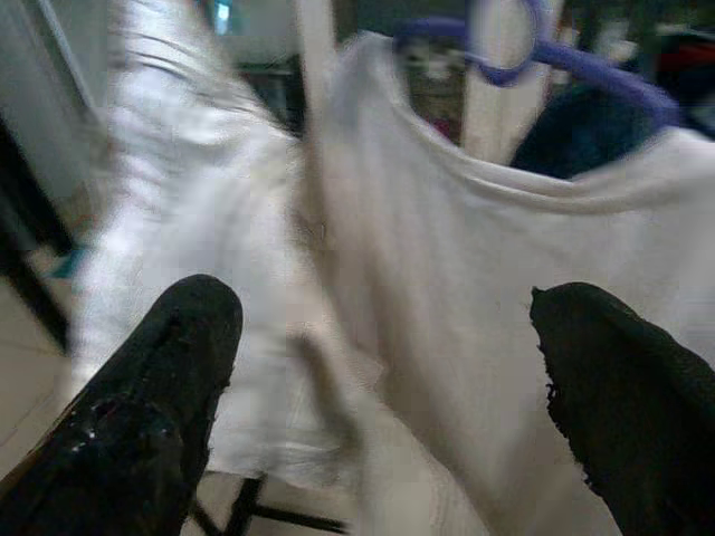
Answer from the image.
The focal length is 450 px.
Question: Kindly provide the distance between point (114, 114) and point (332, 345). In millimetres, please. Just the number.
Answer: 120

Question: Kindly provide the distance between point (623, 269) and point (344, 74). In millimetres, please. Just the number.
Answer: 209

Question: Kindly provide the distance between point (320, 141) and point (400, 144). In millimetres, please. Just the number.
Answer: 86

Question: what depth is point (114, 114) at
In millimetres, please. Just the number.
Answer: 170

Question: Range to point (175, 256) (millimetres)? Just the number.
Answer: 176

